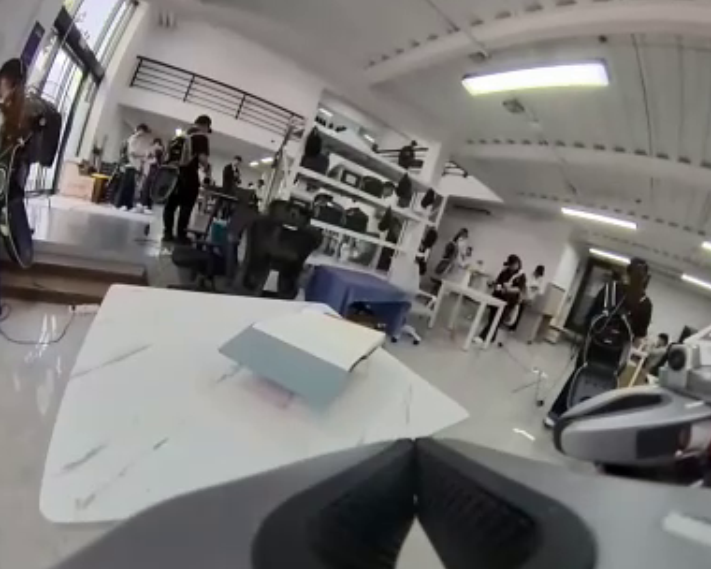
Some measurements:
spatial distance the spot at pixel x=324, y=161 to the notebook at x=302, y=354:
9ft
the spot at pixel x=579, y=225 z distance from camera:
14ft
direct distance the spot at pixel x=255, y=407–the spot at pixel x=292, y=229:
5ft
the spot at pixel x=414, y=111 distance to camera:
11ft
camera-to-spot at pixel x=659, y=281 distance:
12ft
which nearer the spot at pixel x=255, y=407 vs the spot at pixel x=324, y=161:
the spot at pixel x=255, y=407
